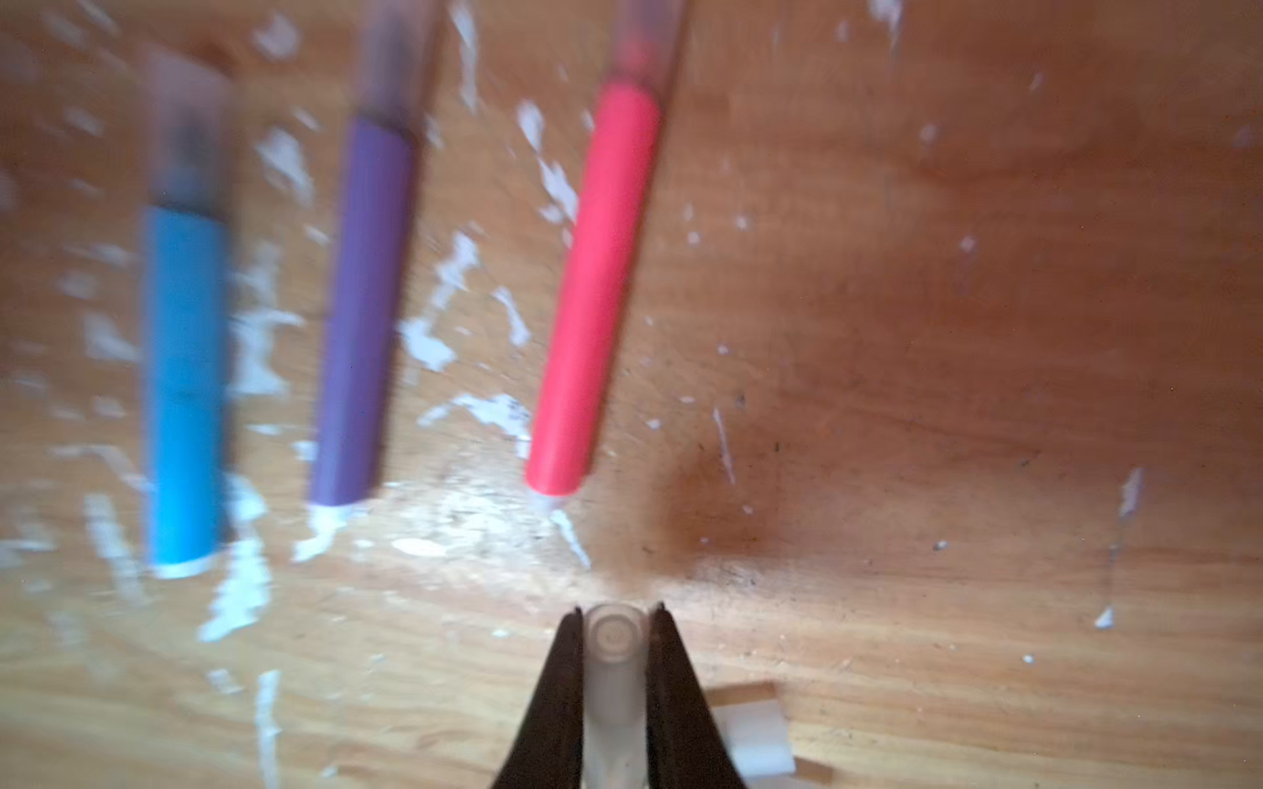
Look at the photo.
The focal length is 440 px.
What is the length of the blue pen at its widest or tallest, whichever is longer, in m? 0.147 m
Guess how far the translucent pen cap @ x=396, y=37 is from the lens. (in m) 0.112 m
